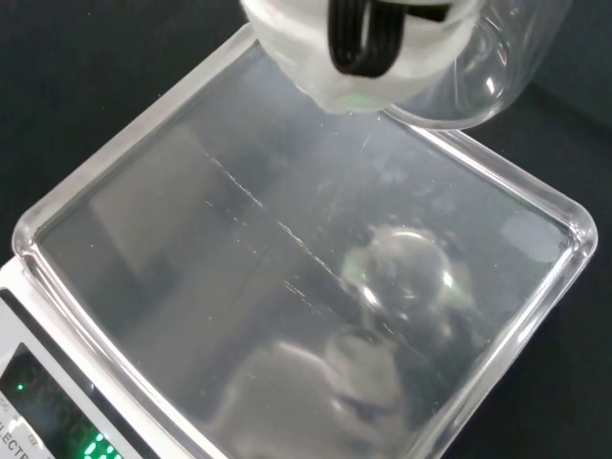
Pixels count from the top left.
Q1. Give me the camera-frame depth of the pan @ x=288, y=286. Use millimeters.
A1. 231 millimeters

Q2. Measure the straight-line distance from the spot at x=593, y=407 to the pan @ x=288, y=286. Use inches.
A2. 6.1 inches

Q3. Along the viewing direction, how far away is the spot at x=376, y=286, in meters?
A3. 0.228 meters

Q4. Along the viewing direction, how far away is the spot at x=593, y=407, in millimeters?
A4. 270 millimeters

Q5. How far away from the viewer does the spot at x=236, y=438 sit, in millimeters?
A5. 206 millimeters

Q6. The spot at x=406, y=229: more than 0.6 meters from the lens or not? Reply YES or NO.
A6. NO

